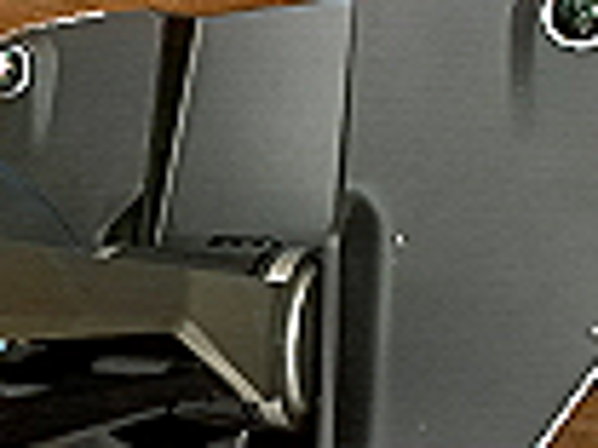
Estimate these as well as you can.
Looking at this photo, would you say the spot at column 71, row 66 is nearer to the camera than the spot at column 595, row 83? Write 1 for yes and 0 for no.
0
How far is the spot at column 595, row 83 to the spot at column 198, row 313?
319 mm
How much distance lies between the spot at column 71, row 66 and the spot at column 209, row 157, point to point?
179 mm
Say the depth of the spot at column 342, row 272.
408 mm
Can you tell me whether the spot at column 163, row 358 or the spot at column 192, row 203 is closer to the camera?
the spot at column 163, row 358
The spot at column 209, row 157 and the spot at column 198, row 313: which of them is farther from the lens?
the spot at column 209, row 157
